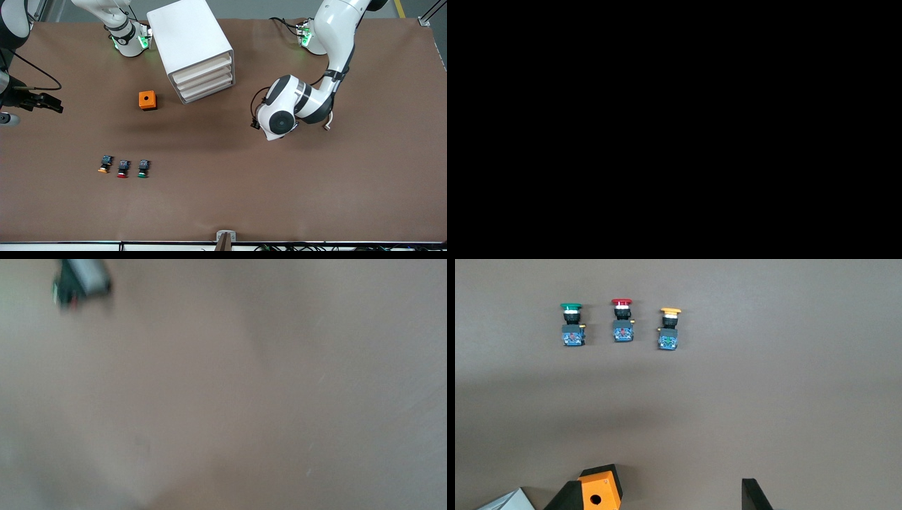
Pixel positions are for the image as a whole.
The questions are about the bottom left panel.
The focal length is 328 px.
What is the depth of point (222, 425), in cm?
30.4
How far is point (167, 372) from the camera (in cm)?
31.0
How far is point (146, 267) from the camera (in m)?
0.278
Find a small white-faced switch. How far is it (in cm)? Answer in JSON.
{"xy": [83, 273], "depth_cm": 27.8}
